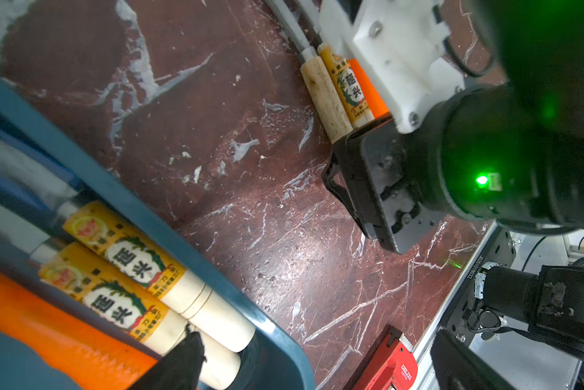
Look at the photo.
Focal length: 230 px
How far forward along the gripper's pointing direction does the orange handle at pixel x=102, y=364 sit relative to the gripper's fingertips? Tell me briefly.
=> 0.7 inches forward.
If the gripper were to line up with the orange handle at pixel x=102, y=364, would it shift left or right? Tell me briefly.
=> I'm going with left.
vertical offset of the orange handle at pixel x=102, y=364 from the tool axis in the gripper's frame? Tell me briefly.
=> The orange handle at pixel x=102, y=364 is 1.8 inches down.
